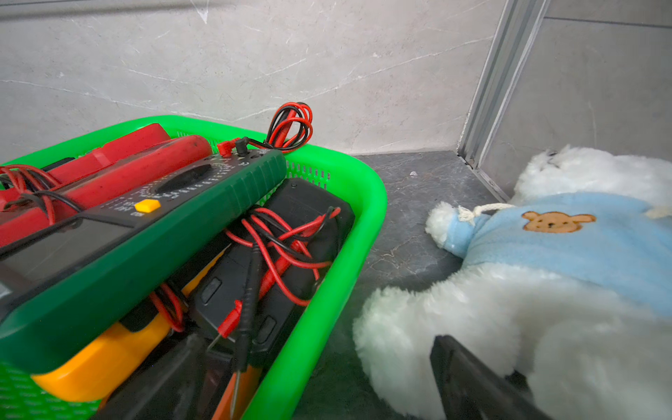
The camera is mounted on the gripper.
how far till the fingertips are even with the white plush bear at [556, 299]
(a) 0.084 metres
(b) 0.046 metres
b
how far till the fingertips are even with the green basket at [332, 169]
(a) 0.163 metres
(b) 0.079 metres
(c) 0.039 metres
(d) 0.019 metres
a
Do I correct left or right to get aligned with the white plush bear at [556, 299]?
(a) left
(b) right
b
how much sideways and how much vertical for the gripper to target the green basket at [332, 169]
0.006 metres to the right, 0.017 metres up
